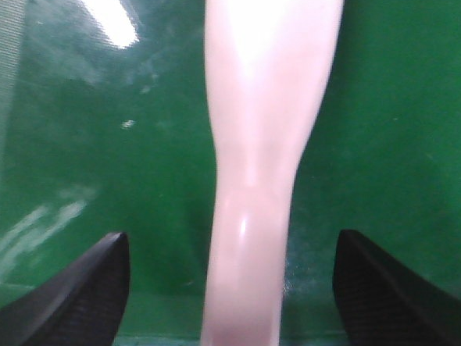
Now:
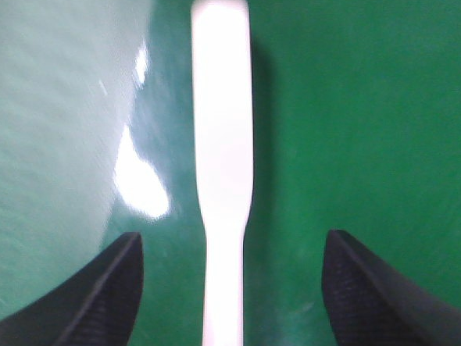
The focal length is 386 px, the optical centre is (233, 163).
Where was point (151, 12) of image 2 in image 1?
out of view
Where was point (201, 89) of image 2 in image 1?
out of view
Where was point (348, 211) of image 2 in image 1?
[447, 101]
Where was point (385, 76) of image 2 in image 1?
out of view
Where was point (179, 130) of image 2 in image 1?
out of view
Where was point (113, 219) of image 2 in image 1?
[34, 82]
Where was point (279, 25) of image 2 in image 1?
out of view
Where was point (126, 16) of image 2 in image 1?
out of view
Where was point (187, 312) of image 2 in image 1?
[168, 237]
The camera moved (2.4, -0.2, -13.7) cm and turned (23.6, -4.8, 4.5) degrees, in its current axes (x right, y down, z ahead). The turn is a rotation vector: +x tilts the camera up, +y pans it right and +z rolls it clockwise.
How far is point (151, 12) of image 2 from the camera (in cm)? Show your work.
Match in image 1: out of view, so can't triangulate
Estimated depth ≈ 33.1 cm
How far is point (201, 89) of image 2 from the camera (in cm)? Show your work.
Match in image 1: out of view, so can't triangulate
Estimated depth ≈ 27.0 cm
